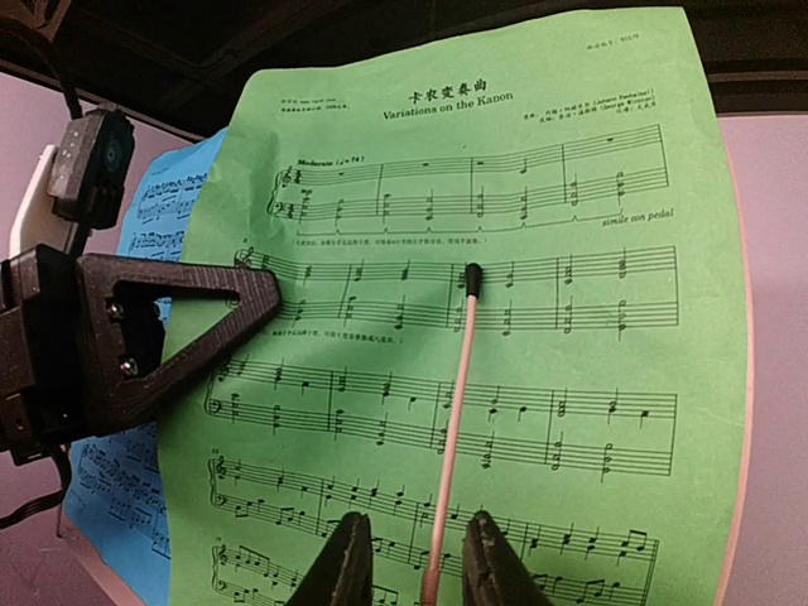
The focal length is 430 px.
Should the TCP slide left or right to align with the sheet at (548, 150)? right
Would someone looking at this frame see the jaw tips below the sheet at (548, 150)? yes
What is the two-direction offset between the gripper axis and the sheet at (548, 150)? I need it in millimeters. 47mm to the right, 79mm up
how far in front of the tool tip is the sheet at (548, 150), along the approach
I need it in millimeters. 88mm
